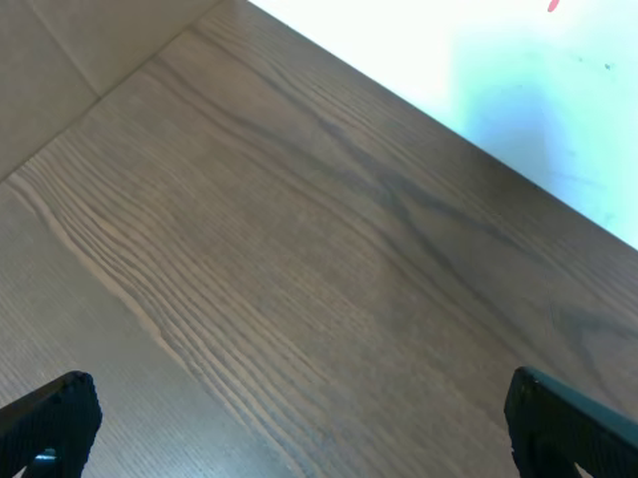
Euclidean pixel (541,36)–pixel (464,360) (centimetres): 26.6
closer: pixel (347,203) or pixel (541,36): pixel (541,36)
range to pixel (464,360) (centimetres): 38.3
